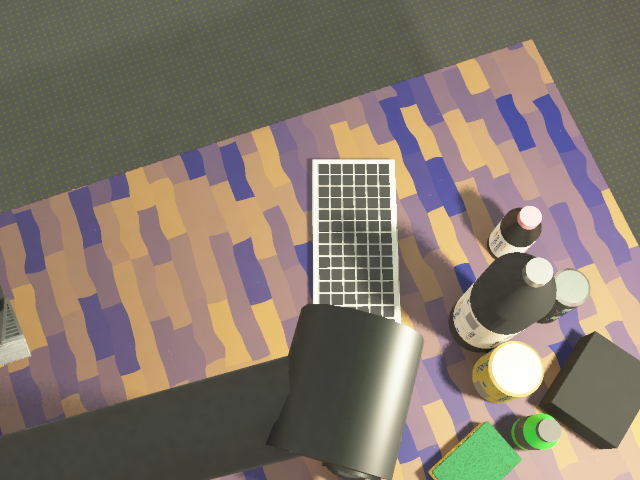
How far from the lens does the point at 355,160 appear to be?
1164 mm

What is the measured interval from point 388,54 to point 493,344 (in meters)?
1.315

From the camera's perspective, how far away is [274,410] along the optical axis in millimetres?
411

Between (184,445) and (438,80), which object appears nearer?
(184,445)

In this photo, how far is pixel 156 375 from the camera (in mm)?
1075

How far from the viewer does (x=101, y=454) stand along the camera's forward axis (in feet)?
1.403

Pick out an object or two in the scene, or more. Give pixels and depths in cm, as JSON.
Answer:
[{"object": "sponge", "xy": [477, 457], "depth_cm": 101.0}]

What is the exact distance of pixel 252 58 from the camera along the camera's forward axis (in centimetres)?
213.1

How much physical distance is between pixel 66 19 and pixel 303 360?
6.651 feet

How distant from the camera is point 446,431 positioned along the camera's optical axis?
3.469 ft

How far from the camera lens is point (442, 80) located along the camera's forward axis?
48.18 inches

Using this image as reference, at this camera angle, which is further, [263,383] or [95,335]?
[95,335]

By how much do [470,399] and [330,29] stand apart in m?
1.397

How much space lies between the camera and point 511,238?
103.8cm

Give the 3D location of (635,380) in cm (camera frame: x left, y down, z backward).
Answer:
(-43.6, 19.4, -101.9)

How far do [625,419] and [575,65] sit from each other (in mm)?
1400

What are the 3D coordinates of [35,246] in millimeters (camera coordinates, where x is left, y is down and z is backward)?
(437, 10, -1131)

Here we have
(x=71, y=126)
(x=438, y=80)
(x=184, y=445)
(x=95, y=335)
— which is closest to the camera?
(x=184, y=445)
